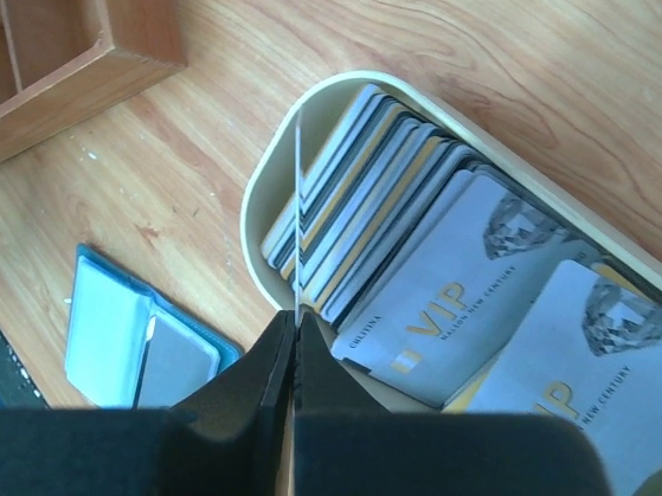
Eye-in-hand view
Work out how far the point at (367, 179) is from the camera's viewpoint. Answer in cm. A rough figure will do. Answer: It's 19 centimetres away.
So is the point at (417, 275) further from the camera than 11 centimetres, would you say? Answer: Yes
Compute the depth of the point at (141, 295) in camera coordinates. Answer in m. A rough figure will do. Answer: I'd estimate 0.31 metres.
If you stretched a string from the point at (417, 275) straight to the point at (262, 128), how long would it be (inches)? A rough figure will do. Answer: Straight line: 5 inches.
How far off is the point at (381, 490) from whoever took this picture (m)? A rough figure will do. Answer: Around 0.03 metres.
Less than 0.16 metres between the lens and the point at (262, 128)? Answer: No
